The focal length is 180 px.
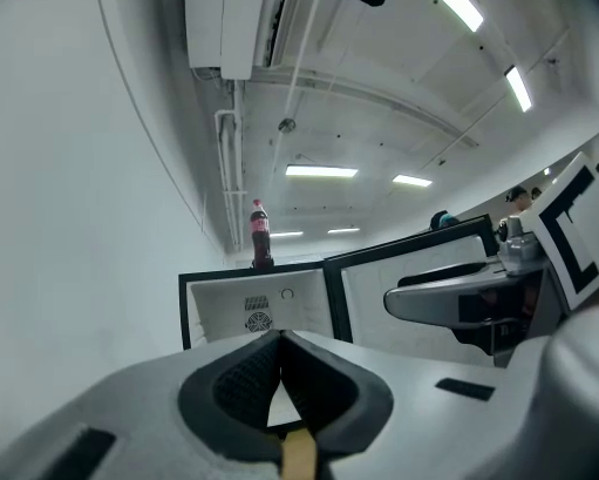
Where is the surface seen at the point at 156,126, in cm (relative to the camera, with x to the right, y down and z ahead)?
(-95.3, -79.9, 86.0)

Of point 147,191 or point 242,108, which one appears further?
point 242,108

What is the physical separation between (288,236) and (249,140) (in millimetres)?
3844

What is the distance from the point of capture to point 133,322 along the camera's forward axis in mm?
551

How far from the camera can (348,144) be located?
3.285 m

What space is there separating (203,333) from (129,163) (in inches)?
34.85

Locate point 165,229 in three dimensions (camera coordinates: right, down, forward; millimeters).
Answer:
(-968, -83, 1076)

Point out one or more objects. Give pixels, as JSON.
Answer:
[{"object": "white ceiling", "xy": [394, 74]}]

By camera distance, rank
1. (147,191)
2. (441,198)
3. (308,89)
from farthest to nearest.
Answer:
(441,198)
(308,89)
(147,191)

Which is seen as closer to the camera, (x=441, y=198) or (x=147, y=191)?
(x=147, y=191)

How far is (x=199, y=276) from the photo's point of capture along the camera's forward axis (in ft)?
1.331

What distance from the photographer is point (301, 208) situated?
559.4 cm

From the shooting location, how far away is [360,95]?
2043mm

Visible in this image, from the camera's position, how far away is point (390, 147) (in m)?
3.457

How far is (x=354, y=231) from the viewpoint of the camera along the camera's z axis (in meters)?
6.720

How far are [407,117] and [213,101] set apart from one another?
125.16 inches

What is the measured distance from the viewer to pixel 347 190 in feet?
16.340

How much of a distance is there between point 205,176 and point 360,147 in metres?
3.111
